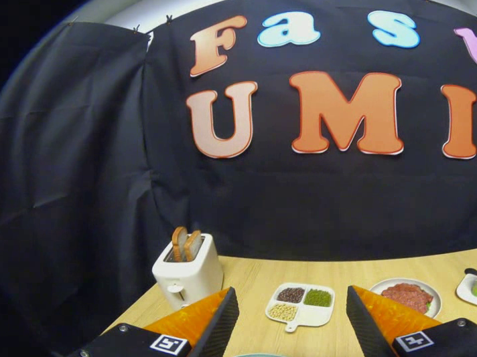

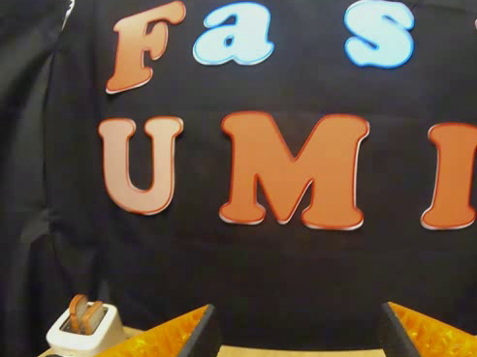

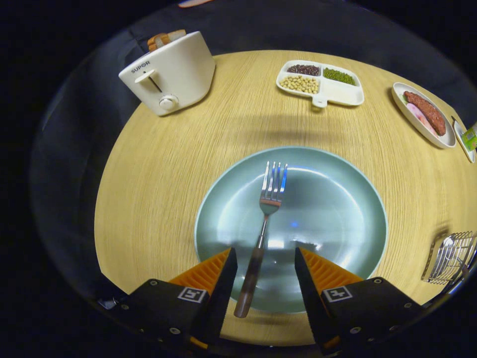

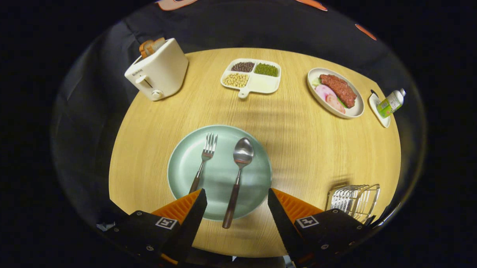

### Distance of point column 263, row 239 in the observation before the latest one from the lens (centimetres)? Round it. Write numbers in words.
sixteen centimetres

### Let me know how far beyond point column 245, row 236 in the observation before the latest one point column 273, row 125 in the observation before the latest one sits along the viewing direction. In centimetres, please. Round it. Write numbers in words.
five centimetres

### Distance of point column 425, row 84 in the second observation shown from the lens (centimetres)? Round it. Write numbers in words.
sixty-five centimetres

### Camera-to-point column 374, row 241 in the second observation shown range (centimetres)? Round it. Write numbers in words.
seventy-two centimetres

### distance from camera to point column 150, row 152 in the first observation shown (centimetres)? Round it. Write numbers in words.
ninety-five centimetres

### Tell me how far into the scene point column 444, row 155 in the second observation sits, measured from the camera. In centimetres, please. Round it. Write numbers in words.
sixty-five centimetres

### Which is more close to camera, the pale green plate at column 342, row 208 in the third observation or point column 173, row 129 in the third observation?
the pale green plate at column 342, row 208 in the third observation

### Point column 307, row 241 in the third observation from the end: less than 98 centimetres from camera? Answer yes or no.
yes

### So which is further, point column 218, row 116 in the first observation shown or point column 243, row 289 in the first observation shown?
point column 218, row 116 in the first observation shown

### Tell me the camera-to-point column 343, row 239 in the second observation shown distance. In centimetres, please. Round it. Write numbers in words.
seventy-four centimetres

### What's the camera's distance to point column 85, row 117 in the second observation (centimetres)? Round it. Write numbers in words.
ninety-five centimetres

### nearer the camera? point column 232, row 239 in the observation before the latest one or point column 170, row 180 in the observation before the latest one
point column 232, row 239 in the observation before the latest one

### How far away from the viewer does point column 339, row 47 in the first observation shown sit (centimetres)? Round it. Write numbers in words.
fifty-five centimetres

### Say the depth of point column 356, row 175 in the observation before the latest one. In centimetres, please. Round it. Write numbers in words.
fourteen centimetres

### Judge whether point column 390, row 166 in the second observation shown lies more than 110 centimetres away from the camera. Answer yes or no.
no

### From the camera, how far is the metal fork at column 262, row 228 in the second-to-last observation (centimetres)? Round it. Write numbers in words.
seventeen centimetres

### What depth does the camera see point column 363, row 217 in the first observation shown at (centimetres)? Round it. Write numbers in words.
sixty-three centimetres

